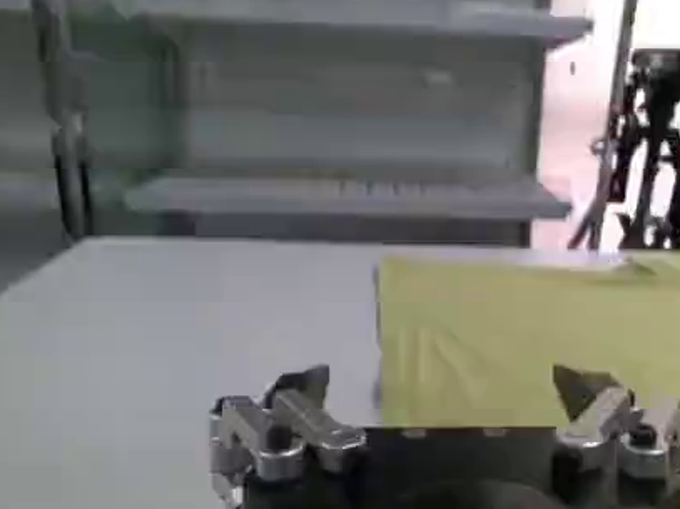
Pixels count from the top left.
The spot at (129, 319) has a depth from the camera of 473 mm.
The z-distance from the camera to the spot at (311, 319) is 471 mm.
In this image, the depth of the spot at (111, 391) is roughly 376 mm.
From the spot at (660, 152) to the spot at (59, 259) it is 1208 mm.
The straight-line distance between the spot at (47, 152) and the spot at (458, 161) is 1047 mm.
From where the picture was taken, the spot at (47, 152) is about 1479 mm away.
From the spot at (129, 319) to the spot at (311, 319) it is 146 mm.
